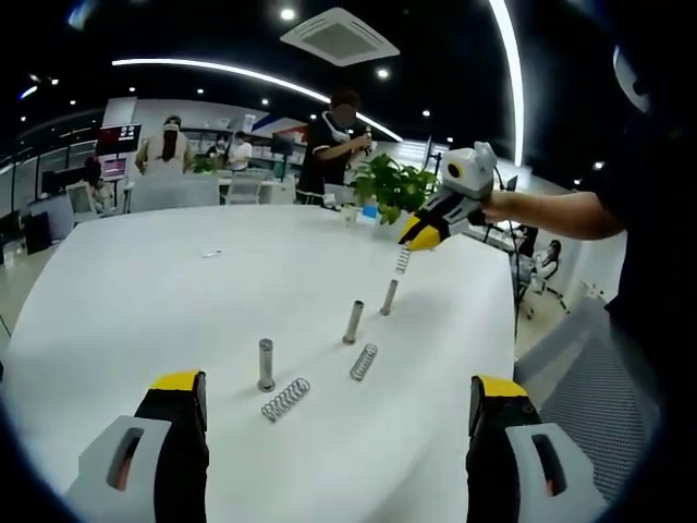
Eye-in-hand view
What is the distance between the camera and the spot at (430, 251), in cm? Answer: Roughly 87 centimeters.
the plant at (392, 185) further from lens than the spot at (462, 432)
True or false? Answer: true
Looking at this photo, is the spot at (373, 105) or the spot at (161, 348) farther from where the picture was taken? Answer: I'd go with the spot at (373, 105).
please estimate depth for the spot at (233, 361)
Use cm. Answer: The camera is 21 centimeters from the spot at (233, 361).
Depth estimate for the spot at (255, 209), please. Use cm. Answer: About 98 centimeters.
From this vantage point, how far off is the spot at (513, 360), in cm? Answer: About 28 centimeters from the camera.
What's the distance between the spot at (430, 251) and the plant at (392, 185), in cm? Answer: I get 30 centimeters.
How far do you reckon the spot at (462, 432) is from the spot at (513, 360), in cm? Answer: 20 centimeters
